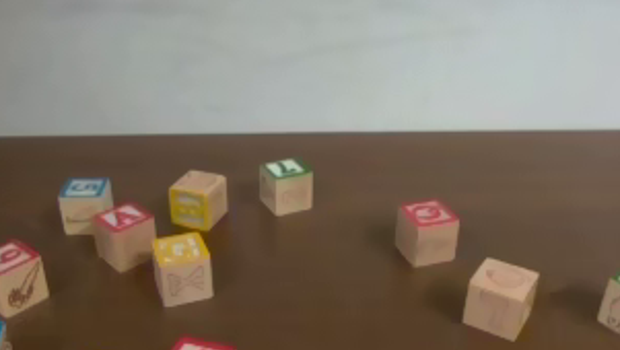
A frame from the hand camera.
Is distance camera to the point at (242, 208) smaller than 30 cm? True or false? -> false
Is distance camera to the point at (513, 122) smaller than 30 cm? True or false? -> false
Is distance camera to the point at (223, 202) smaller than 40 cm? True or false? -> false
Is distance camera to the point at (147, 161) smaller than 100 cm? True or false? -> true
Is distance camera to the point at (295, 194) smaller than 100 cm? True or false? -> true
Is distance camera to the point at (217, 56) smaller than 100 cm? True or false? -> true
